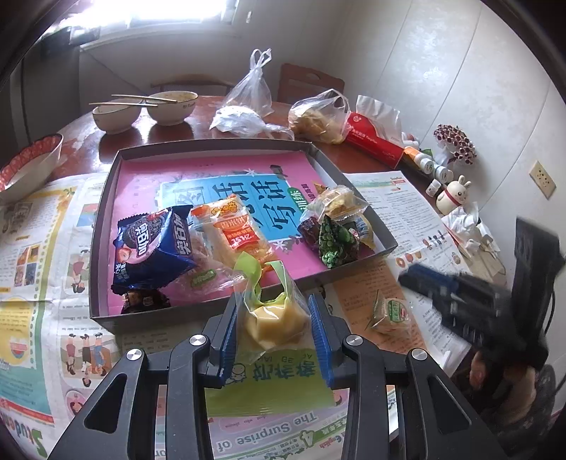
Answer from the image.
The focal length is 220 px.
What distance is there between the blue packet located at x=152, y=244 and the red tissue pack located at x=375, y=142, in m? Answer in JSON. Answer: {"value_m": 0.540}
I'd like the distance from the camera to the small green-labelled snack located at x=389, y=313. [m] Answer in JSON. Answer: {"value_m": 0.187}
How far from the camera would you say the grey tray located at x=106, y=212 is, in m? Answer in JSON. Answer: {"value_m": 0.169}
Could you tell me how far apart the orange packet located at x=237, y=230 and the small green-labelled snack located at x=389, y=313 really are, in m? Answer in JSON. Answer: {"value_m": 0.165}
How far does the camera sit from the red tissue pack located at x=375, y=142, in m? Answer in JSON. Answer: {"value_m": 0.472}
